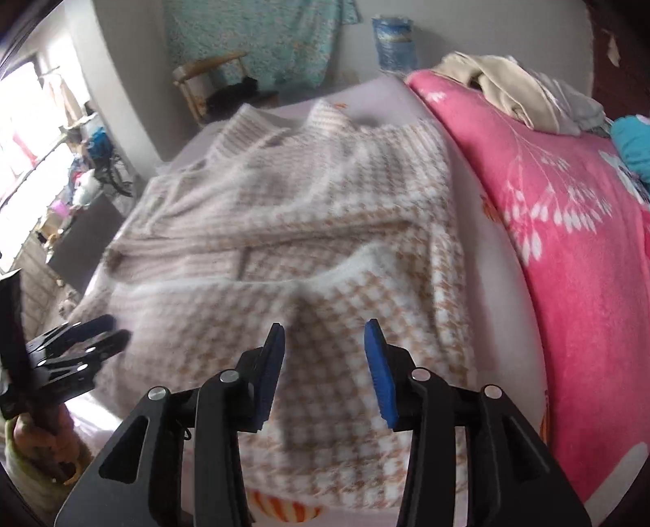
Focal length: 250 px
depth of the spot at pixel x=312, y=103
Approx. 52.7 cm

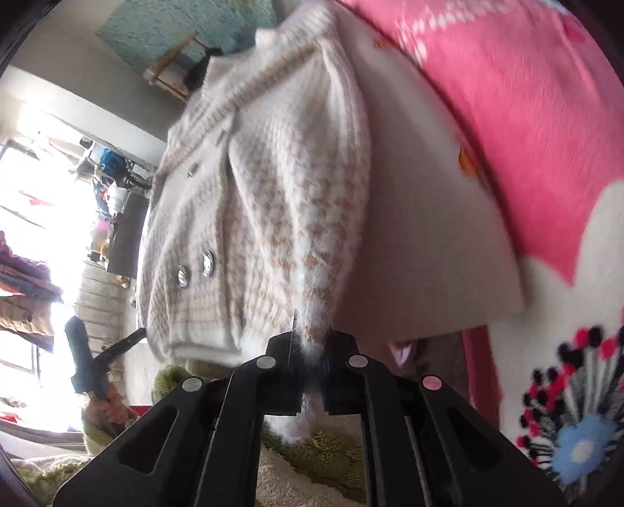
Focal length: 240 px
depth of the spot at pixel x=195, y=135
Approx. 32.7 cm

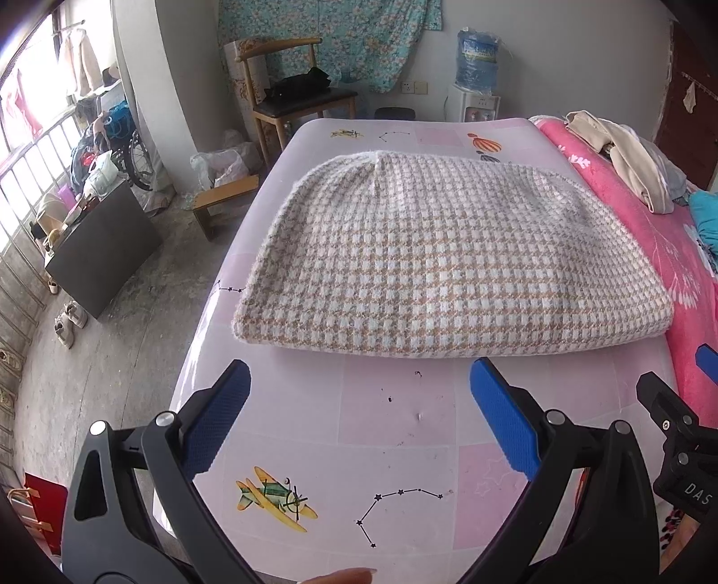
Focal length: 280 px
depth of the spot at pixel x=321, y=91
Approx. 102.3 cm

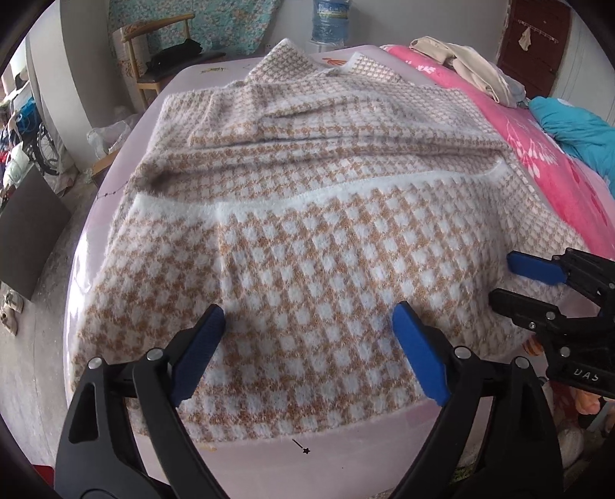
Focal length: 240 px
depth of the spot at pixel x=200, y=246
Approx. 13.5 cm

